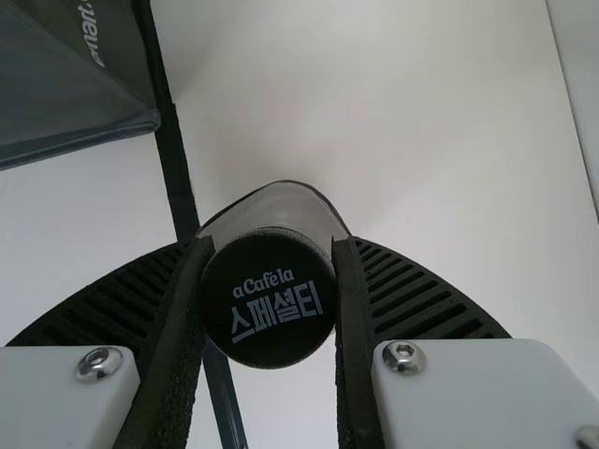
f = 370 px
Operator: distance from camera to the spot at (481, 98)?
Robot: ~28.3 centimeters
Operator: Find the depth of the spot at (255, 301).
Robot: ~9.9 centimeters
Operator: Checking: how far is the spot at (37, 173) from my camera right now?
Robot: ~27.4 centimeters
Operator: Say whether the spot at (288, 340) sits closer to the lens than the spot at (130, 150) does. Write 1 for yes and 0 for no.
Robot: 1
